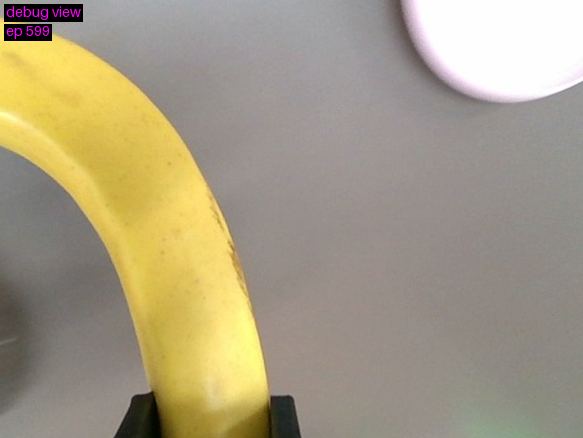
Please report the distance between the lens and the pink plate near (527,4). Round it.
About 39 centimeters.

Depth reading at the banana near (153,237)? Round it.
About 14 centimeters.

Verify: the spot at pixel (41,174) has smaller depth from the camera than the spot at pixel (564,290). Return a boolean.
True

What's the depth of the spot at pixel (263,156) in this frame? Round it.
About 41 centimeters.

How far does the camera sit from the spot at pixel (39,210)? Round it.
About 39 centimeters.

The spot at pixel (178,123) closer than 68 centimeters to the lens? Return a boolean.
True

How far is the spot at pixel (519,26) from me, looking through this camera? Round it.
About 40 centimeters.

